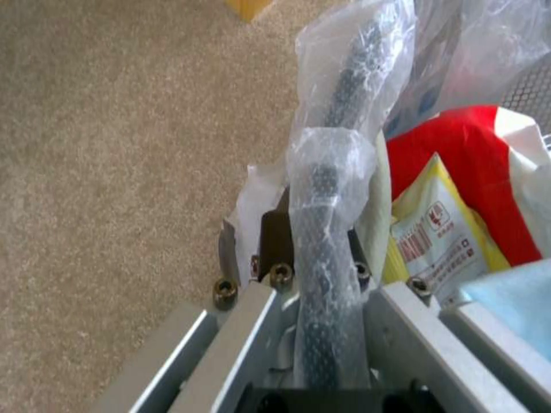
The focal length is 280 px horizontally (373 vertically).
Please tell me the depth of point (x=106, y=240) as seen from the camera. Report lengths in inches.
13.8 in
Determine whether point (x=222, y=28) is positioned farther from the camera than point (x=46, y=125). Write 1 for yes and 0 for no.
1
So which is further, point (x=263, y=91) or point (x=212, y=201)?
point (x=263, y=91)
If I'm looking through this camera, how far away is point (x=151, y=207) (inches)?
14.6 in
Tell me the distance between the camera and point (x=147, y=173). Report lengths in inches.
15.2 in
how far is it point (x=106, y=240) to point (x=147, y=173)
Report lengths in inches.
3.3 in
